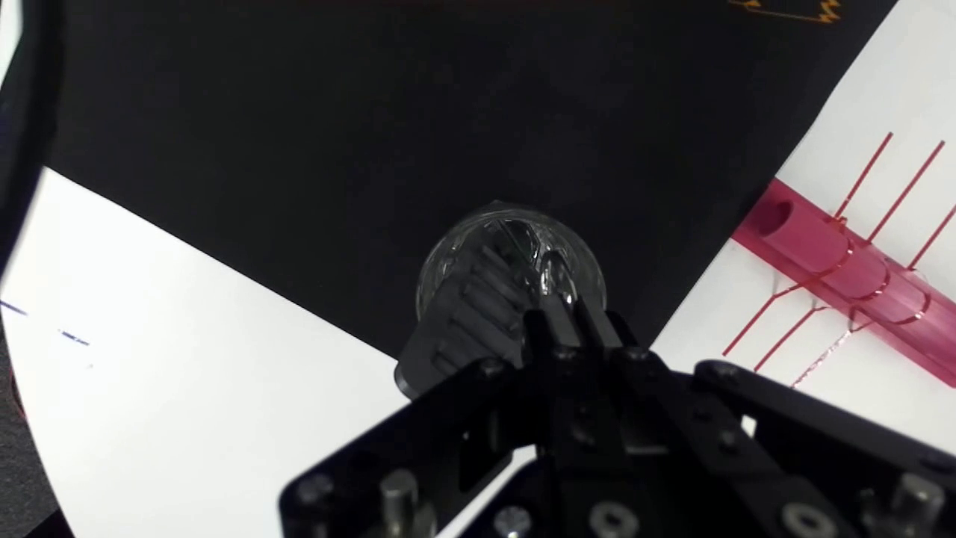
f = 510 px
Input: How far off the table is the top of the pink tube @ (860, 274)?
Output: about 2.6 centimetres
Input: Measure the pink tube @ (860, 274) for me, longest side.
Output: about 11.1 centimetres
